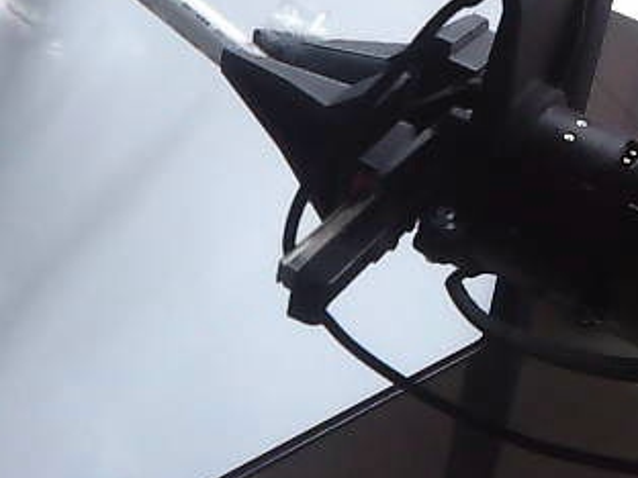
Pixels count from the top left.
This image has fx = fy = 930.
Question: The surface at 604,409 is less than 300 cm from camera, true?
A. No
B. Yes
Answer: B. Yes

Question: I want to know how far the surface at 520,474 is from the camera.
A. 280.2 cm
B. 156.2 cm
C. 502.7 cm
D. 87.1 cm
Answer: B. 156.2 cm

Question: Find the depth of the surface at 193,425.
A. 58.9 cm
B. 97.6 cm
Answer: A. 58.9 cm

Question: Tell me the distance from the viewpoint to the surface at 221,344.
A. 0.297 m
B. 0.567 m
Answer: B. 0.567 m

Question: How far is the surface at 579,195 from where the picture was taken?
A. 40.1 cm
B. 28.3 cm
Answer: B. 28.3 cm

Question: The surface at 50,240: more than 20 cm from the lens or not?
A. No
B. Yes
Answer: B. Yes

